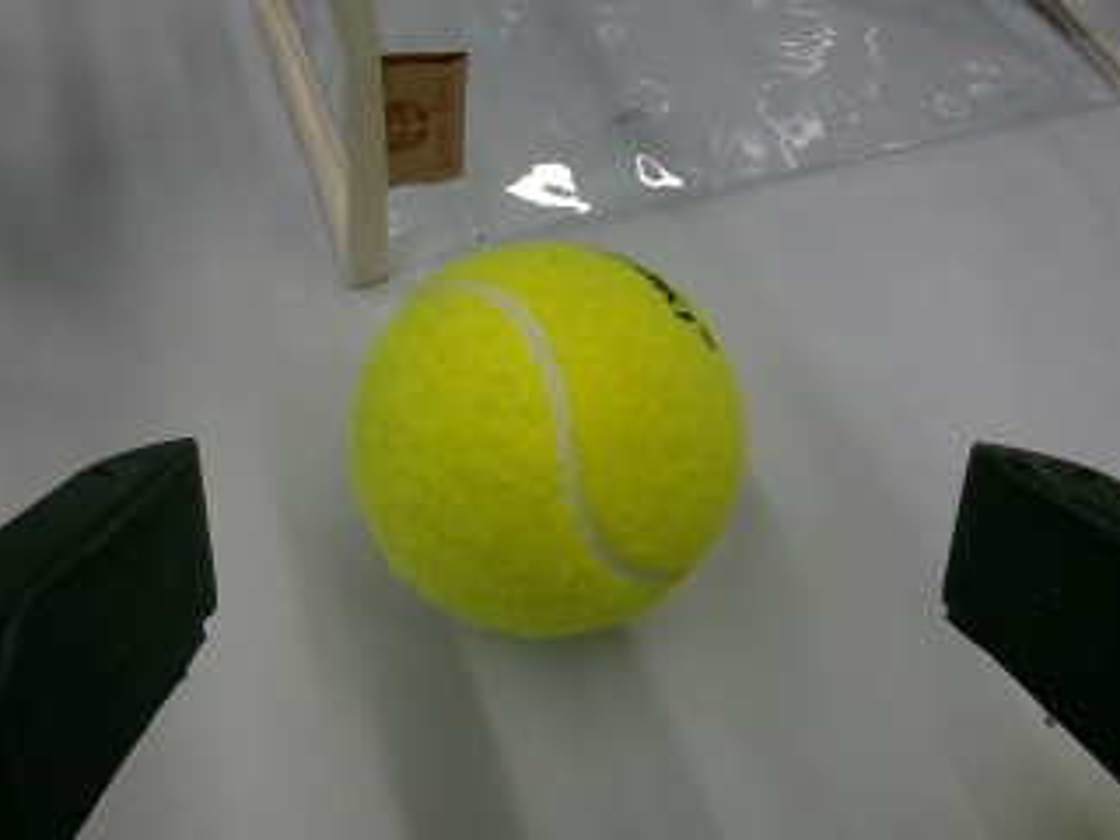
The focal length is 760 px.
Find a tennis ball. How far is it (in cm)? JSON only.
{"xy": [547, 428], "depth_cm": 10.4}
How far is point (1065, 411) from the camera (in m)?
0.178
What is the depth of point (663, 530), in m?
0.111
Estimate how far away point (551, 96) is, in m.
0.225
